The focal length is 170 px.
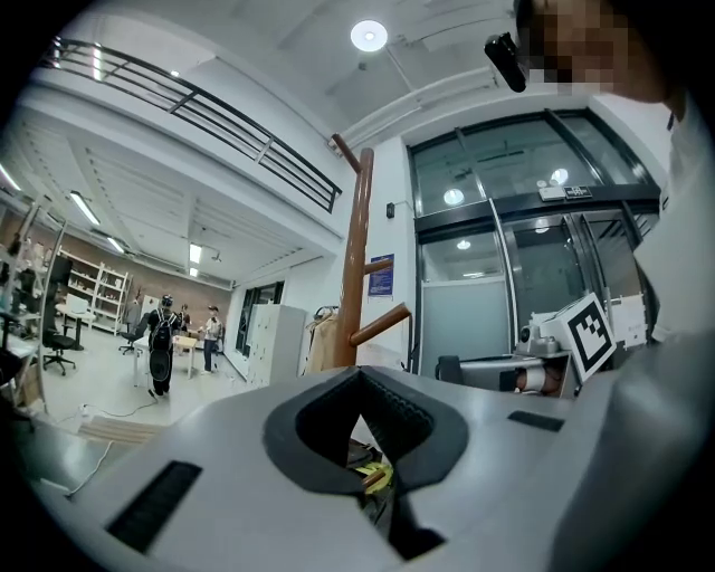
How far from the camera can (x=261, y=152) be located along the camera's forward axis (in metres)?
1.665

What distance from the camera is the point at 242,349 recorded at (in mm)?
4630

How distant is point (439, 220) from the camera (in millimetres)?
1811

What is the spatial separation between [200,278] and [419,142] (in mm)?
7081

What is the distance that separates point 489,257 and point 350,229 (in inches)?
73.15

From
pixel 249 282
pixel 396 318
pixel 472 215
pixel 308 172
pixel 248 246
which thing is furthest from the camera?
pixel 249 282

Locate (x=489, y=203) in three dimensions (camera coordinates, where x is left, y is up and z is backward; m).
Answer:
(-1.439, 0.894, -1.459)

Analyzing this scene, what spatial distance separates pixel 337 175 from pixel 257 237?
1907 millimetres

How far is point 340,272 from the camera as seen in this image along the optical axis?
2238mm

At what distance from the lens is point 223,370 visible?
140.86 inches

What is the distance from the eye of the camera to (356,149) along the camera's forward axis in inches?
112.39

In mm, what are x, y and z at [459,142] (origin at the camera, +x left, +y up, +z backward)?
(-1650, 2327, -1994)

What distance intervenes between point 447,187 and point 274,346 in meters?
3.182

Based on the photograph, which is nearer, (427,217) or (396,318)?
(396,318)

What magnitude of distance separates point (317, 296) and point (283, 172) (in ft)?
6.035

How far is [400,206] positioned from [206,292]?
22.050 feet

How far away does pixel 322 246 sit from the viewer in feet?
7.163

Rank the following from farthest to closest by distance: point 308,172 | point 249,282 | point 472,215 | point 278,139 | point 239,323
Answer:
1. point 239,323
2. point 249,282
3. point 308,172
4. point 278,139
5. point 472,215

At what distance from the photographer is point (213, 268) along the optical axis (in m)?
4.129

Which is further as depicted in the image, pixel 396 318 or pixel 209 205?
pixel 209 205

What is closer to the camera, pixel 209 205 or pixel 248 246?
pixel 209 205

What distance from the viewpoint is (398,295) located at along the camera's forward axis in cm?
162.7

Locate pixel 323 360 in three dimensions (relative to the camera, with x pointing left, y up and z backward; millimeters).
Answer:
(275, -598, -1267)
